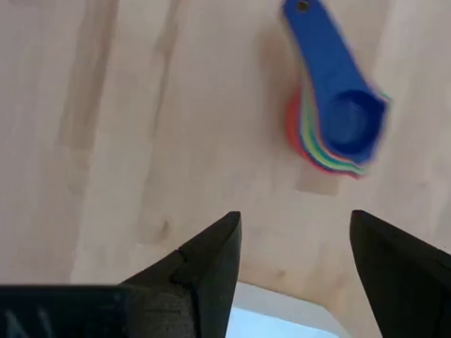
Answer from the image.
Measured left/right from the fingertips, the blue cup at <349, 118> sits five centimetres right.
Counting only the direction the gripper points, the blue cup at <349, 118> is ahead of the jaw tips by thirteen centimetres.
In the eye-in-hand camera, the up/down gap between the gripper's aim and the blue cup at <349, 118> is one centimetre up.
